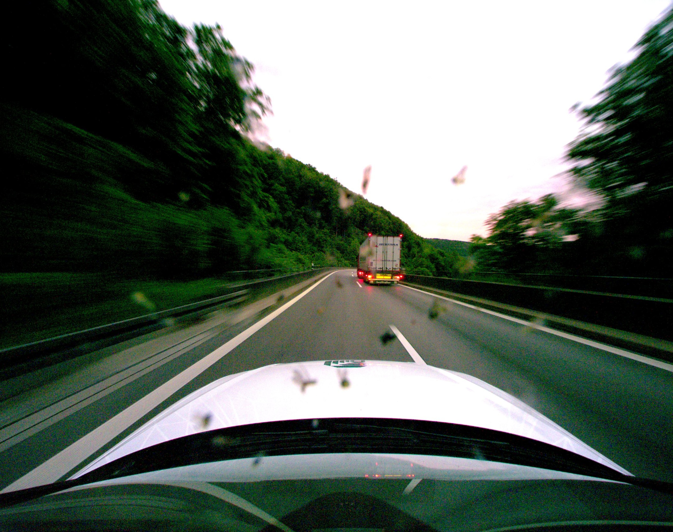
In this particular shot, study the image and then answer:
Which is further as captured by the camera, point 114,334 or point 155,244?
point 155,244

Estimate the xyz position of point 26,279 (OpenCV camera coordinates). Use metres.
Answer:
(-6.03, 0.28, 4.83)

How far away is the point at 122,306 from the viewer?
625 cm

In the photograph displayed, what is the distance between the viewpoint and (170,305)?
6.73 m

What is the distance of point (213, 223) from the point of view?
14.2 metres

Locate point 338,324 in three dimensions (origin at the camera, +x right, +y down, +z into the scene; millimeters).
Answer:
(-77, 1552, 6586)

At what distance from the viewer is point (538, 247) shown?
2795 centimetres

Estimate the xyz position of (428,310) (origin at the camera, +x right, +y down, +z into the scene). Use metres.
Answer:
(3.04, 1.57, 8.81)

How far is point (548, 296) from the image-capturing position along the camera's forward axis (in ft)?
23.4

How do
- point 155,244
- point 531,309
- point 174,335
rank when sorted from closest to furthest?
point 174,335 → point 531,309 → point 155,244

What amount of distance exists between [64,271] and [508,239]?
35.3m

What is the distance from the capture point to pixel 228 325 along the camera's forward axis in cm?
653

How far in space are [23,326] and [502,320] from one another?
10278 millimetres

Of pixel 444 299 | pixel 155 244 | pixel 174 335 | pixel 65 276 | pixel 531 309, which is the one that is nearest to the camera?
pixel 174 335

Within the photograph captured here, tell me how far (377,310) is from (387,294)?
5026 millimetres

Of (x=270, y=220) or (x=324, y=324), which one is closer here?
(x=324, y=324)

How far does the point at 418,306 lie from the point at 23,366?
934 centimetres

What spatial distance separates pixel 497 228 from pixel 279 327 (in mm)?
26663

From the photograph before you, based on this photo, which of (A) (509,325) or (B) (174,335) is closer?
(B) (174,335)

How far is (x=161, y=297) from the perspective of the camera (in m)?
7.27

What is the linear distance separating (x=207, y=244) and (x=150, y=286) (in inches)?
211

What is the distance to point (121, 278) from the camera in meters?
7.68

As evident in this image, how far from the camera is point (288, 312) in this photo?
8147 mm
